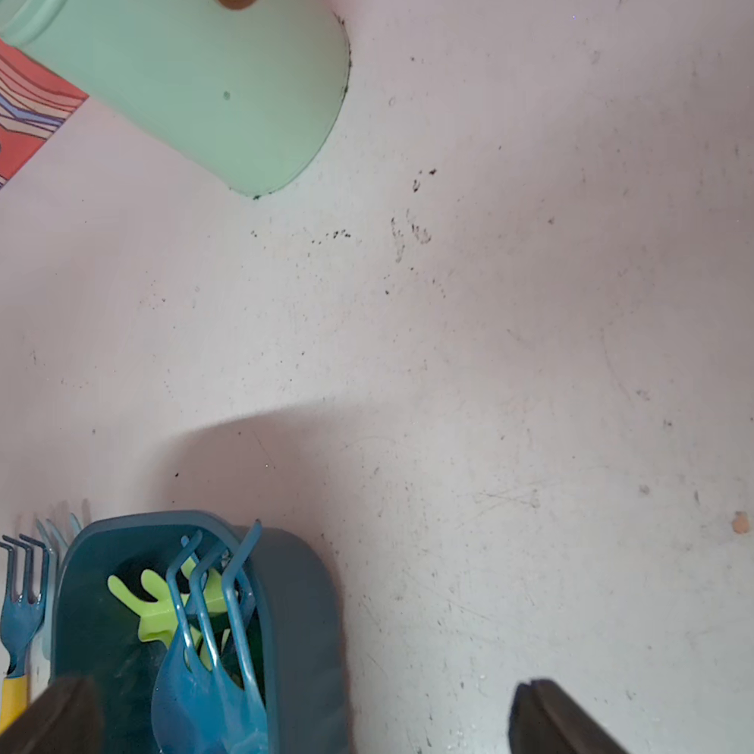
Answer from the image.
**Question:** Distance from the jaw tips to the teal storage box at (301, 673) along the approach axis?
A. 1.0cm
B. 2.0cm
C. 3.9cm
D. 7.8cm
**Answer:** D. 7.8cm

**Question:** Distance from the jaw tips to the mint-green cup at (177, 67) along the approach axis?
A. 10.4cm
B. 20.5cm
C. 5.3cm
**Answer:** B. 20.5cm

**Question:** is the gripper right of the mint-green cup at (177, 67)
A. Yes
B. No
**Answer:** A. Yes

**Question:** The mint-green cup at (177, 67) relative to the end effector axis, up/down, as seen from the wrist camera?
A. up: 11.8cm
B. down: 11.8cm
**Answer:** A. up: 11.8cm

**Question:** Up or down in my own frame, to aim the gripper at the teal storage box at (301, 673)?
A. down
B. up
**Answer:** A. down

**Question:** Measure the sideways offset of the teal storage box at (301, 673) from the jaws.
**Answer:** Left: 0.6cm.

